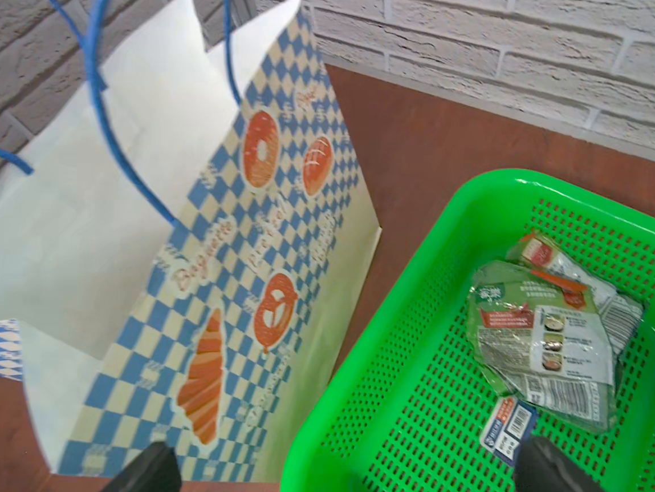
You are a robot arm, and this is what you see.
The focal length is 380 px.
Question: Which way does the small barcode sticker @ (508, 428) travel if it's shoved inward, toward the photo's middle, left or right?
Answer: Left.

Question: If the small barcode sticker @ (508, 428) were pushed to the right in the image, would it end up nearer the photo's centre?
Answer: No.

